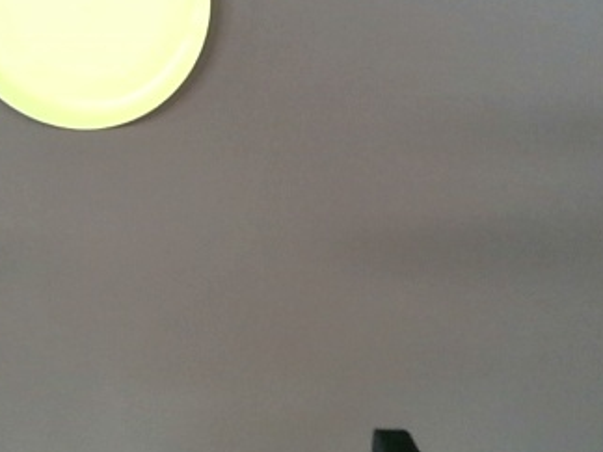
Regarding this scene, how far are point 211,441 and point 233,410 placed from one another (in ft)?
0.123

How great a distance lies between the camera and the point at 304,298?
0.592 m

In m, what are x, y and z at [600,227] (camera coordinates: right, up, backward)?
(0.229, 0.000, -0.589)

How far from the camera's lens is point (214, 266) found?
1.891 ft

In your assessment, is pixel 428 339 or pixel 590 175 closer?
pixel 590 175

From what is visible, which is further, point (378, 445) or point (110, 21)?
point (110, 21)

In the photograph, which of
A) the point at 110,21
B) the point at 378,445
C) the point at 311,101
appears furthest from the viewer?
the point at 311,101

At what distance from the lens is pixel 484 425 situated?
646 millimetres

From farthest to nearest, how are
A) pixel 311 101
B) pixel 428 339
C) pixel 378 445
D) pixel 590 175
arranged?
pixel 428 339
pixel 590 175
pixel 311 101
pixel 378 445

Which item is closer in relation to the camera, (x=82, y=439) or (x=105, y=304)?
(x=105, y=304)

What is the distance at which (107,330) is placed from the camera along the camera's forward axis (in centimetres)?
58.9

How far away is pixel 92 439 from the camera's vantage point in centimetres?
62.5

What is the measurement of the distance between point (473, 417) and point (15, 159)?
1.433 ft

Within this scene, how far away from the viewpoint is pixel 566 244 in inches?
23.32

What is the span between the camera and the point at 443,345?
616 millimetres

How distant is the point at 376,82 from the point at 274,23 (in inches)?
3.43

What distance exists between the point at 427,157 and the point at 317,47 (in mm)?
119

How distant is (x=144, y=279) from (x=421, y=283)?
22.2 cm

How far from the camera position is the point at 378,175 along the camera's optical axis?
0.560 metres

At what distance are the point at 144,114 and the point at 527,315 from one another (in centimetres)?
34.7

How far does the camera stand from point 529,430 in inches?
25.65

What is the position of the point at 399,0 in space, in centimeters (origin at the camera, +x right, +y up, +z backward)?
(6.9, 16.1, -51.6)

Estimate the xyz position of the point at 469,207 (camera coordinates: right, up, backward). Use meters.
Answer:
(0.128, 0.015, -0.575)
